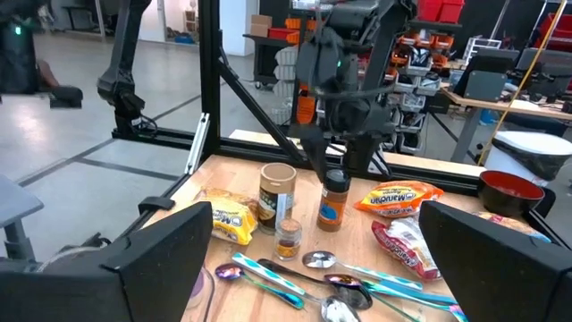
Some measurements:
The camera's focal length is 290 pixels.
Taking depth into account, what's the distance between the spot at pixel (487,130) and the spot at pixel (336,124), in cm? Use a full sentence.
The direct distance between the spot at pixel (487,130) and the spot at pixel (336,124) works out to 327.8 centimetres.

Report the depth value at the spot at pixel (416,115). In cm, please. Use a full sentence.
The distance from the camera to the spot at pixel (416,115) is 219.7 centimetres.

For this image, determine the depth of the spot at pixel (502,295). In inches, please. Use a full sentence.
The spot at pixel (502,295) sits 2.8 inches from the camera.

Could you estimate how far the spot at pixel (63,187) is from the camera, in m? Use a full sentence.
Along the camera's viewing axis, the spot at pixel (63,187) is 1.936 metres out.

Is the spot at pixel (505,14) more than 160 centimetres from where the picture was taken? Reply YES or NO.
YES

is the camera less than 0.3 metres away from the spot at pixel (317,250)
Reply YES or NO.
NO

